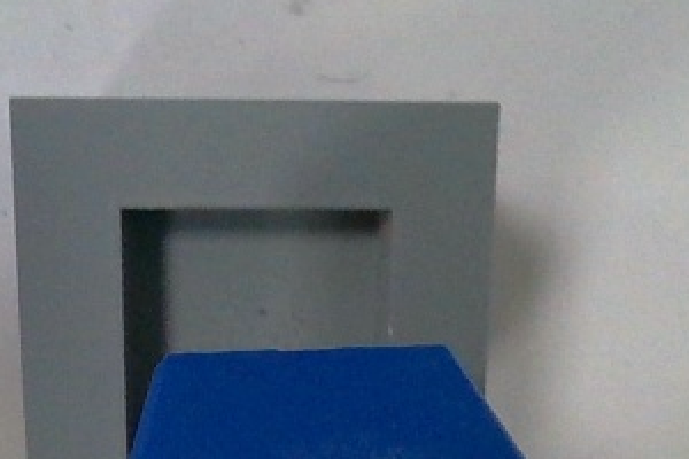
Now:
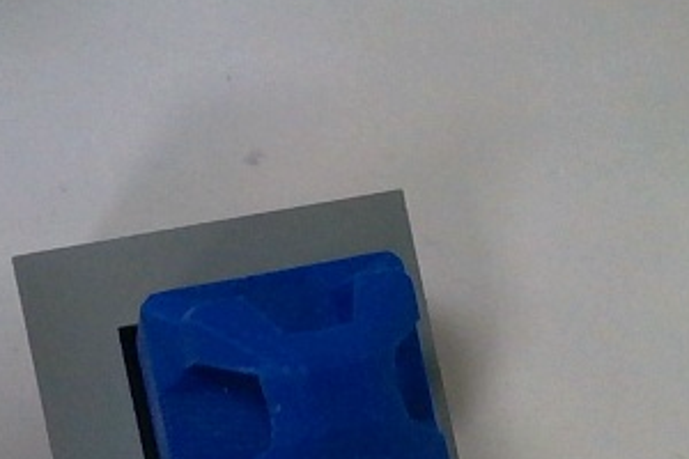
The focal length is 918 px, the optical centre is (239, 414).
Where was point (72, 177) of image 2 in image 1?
[80, 10]
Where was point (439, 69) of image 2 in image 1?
out of view
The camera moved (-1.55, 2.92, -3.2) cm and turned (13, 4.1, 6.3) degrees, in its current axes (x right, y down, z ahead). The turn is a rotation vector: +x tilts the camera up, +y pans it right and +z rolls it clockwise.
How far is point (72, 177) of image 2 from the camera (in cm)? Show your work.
Same point in image 1: (80, 10)
Lens distortion: small
Corrected for the turn = (80, 10) rotated by (-13, -4.1, -6.3) degrees = (-6, 257)
Disparity in y = 257 - 177 = 80 px
Pixels from centre = 257 - 414 = -157 px
Depth = (focal length * move down - pixels from centre * move ahead) / disparity = (918 * 2.92 - (-157) * (-3.2)) / 80 = (2680.56 - 502.4) / 80 = 2178.16 / 80 = 27.2 cm
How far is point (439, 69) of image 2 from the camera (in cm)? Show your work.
Same point in image 1: out of view, so can't triangulate
Depth by eye ~ 29.7 cm
